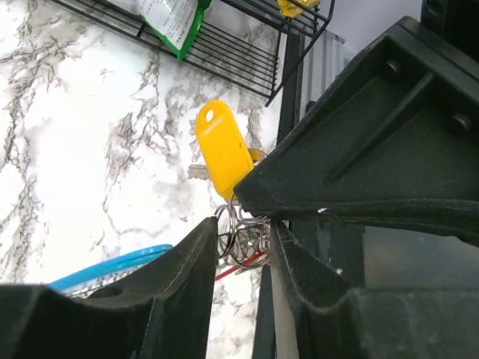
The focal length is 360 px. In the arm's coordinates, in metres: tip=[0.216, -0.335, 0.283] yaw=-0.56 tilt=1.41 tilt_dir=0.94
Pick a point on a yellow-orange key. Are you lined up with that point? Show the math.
Yellow-orange key: pixel (222, 143)
Where the gripper would land if it went straight down: (242, 226)
Offset right in the picture ≈ -0.014 m
Offset up in the picture ≈ 0.032 m
Picture right, in the arm's axes = (cos(yaw), sin(yaw)) = (cos(-0.56), sin(-0.56)) = (0.847, -0.531)
Picture up, in the arm's axes = (-sin(yaw), cos(yaw)) = (0.531, 0.847)
Move = offset right × picture right + offset up × picture up = -0.014 × (0.847, -0.531) + 0.032 × (0.531, 0.847) = (0.005, 0.035) m
Goal = tip + move = (0.216, -0.335) + (0.005, 0.035) = (0.221, -0.300) m
Length of the move = √(0.005² + 0.035²) = 0.035 m
Lined up (within 0.02 m)? 0.035 ≥ 0.02, so no
